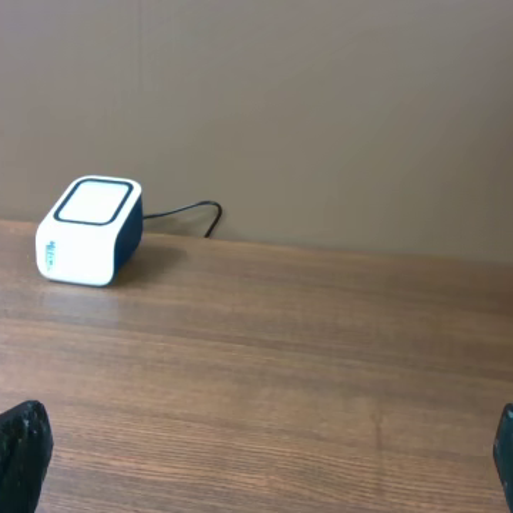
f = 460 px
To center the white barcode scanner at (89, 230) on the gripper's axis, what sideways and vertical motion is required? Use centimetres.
left by 20 / down by 11
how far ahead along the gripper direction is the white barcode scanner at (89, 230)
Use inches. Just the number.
15
